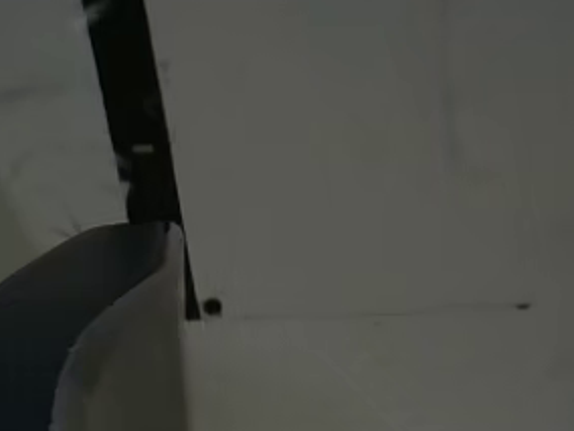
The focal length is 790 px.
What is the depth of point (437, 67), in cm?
24.4
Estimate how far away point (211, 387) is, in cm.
31.8
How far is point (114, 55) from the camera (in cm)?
25.9
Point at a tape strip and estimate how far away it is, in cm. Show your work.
Pixel: (126, 43)
Edge pixels: (98, 64), (153, 53)
Apparent size = √((153 - 98)² + (64 - 53)²) = 56 px
Actual size ≈ 1.9 cm
Depth = focal length × actual size / apparent size = 790 × 1.9 / 56 = 26.8 cm
